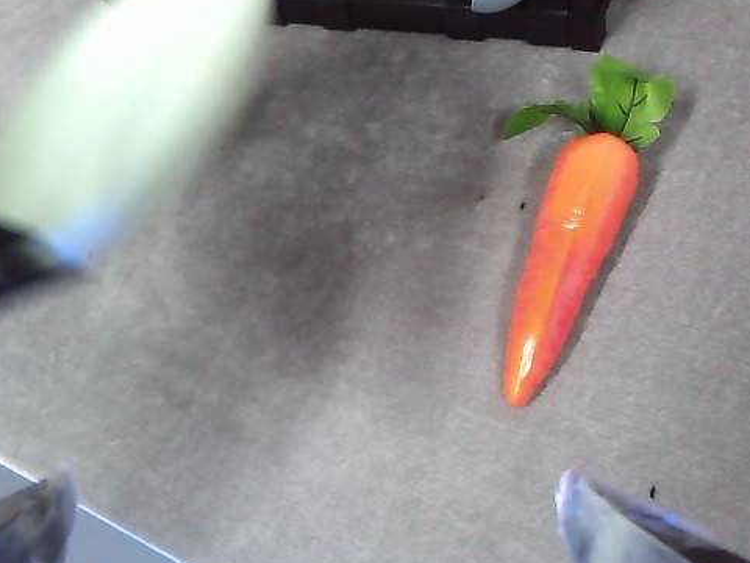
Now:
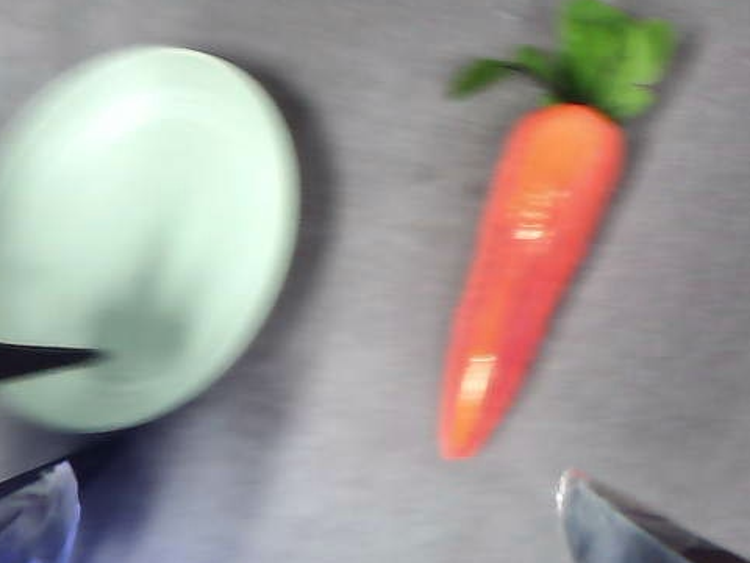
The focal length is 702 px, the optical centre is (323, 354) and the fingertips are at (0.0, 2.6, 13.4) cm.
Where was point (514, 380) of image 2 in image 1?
[562, 343]
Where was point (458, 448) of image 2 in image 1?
[520, 396]
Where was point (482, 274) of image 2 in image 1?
[532, 259]
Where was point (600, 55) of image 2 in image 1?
[621, 101]
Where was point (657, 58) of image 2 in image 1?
[664, 104]
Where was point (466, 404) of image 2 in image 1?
[525, 360]
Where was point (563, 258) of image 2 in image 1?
[598, 247]
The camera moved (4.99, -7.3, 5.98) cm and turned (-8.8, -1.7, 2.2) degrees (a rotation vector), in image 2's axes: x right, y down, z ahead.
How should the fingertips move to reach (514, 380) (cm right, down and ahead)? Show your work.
Match in image 1: (562, 343)
Lens distortion: small
With the camera's turn undone = (562, 343) rotated by (8.8, 1.7, -2.2) degrees = (587, 223)
Disparity in y = 223 - 380 = -157 px
Pixels from centre = 223 - 354 = -131 px
Depth = (focal length × move down - pixels from centre × move ahead) / disparity = (702 × (-7.3) - (-131) × 5.98) / (-157) = (-5124.6 - (-783.38)) / (-157) = -4341.22 / (-157) = 27.7 cm
Right of the camera = (x - centre x) × depth / focal length = (514 - 323) × 27.7 / 702 = 7.5 cm
Down from the camera = (y - centre y) × depth / focal length = (380 - 354) × 27.7 / 702 = 1.0 cm
Offset = (right, down, depth) - fingertips = (7.5, 1.0, 27.7) - (0.0, 2.6, 13.4) = (7.5, -1.6, 14.3) cm
Between the fingers? no
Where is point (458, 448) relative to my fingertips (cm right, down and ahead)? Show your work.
Match in image 1: (520, 396)
Lens distortion: small
With the camera's turn undone = (520, 396) rotated by (8.8, 1.7, -2.2) degrees = (543, 280)
Disparity in y = 280 - 448 = -168 px
Pixels from centre = 280 - 354 = -74 px
Depth = (focal length × move down - pixels from centre × move ahead) / disparity = (702 × (-7.3) - (-74) × 5.98) / (-168) = (-5124.6 - (-442.52)) / (-168) = -4682.08 / (-168) = 27.9 cm
Right of the camera = (x - centre x) × depth / focal length = (458 - 323) × 27.9 / 702 = 5.4 cm
Down from the camera = (y - centre y) × depth / focal length = (448 - 354) × 27.9 / 702 = 3.7 cm
Offset = (right, down, depth) - fingertips = (5.4, 3.7, 27.9) - (0.0, 2.6, 13.4) = (5.4, 1.1, 14.5) cm
Between the fingers? no
